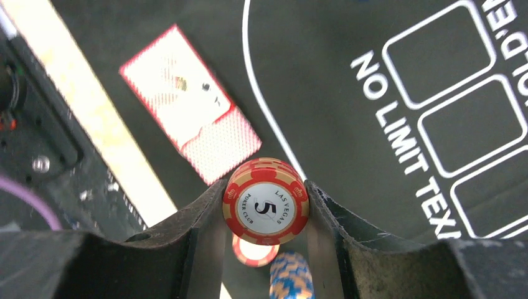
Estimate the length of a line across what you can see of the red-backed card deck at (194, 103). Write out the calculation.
Real size ≈ 6.6 cm
Edges: (161, 128), (220, 84)
Size in the image = √((220 - 161)² + (128 - 84)²) = 74 px
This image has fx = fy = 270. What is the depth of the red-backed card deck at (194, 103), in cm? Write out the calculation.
Distance = focal length × real size / size in the image = 270 × 6.6 / 74 = 24.1 cm
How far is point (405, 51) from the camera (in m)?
0.26
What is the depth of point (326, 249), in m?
0.03
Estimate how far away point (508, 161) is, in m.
0.27
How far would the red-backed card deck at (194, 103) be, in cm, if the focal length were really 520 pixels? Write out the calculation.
Distance = focal length × real size / size in the image = 520 × 6.6 / 74 = 46.4 cm
